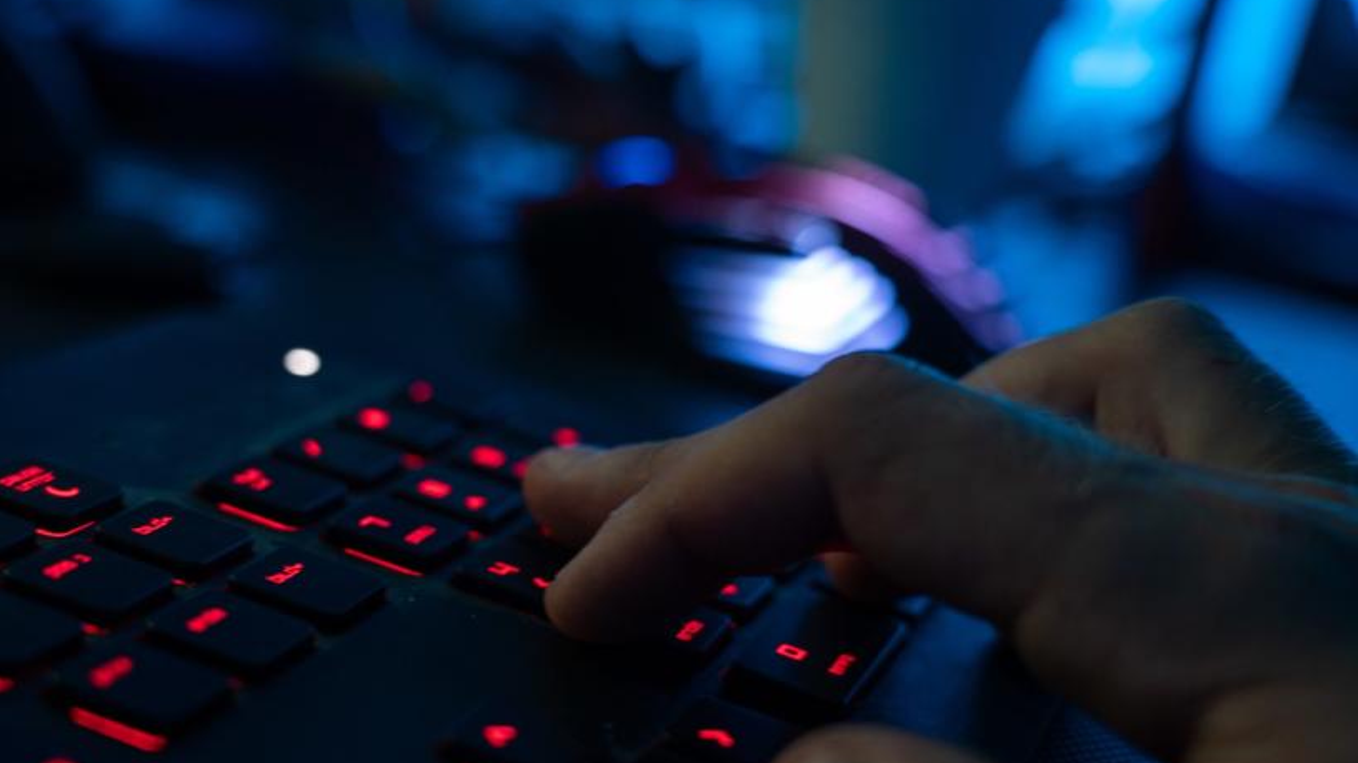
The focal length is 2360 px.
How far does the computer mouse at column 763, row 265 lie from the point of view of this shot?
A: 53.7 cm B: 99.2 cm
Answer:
A
